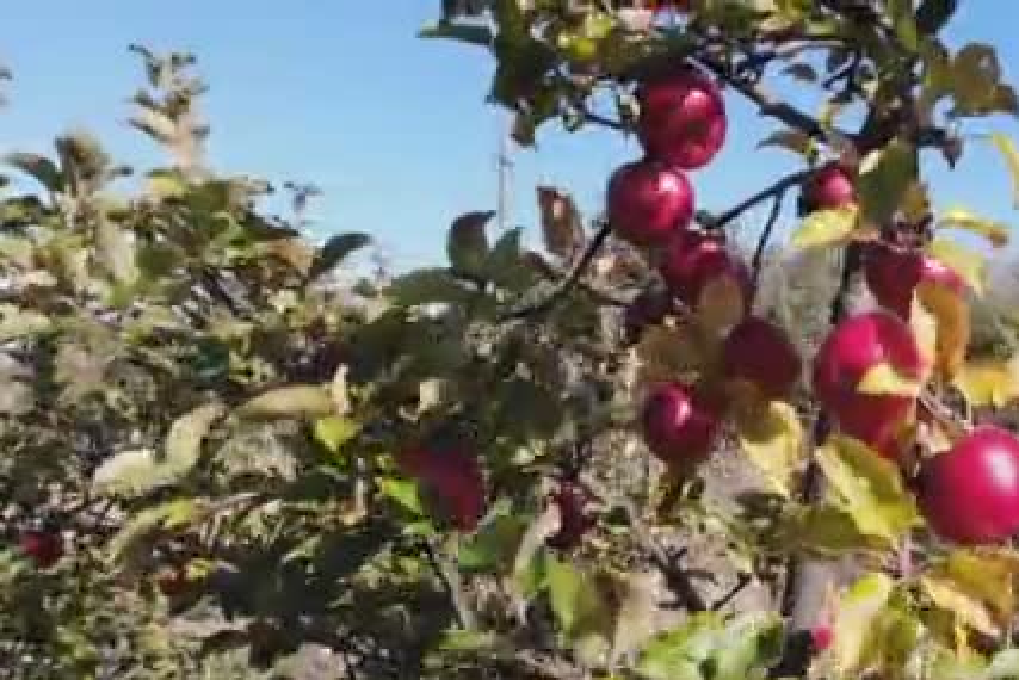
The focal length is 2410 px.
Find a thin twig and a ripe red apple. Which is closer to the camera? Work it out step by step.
Thin twig: at (755, 201), depth: about 149.5 cm
Ripe red apple: at (855, 366), depth: about 130.4 cm
Compare the depths: 130.4 < 149.5
Closer: ripe red apple
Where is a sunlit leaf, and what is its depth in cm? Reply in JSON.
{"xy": [867, 487], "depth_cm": 129.3}
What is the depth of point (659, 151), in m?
1.48
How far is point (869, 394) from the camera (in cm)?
131.0
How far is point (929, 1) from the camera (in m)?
1.36
